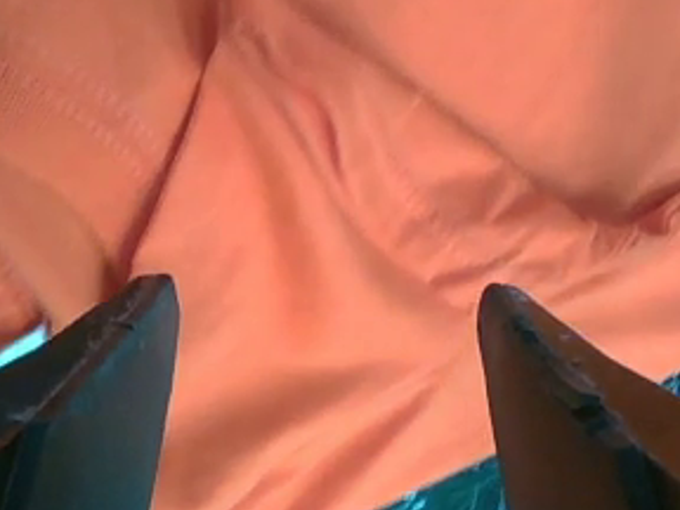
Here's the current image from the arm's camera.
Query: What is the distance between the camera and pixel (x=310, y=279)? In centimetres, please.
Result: Close to 24.2 cm.
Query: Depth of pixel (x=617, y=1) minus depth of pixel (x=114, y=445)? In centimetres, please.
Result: By about 14.1 cm.
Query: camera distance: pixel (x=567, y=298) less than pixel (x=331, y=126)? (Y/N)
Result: N
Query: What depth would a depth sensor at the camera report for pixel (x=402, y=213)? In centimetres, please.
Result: Roughly 24.4 cm.
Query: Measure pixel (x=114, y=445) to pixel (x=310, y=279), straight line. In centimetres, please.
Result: About 13.3 cm.
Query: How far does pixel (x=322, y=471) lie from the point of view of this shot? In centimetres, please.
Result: The depth is 30.1 cm.
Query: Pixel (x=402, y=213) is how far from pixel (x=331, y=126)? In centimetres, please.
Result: My estimate is 4.1 cm.
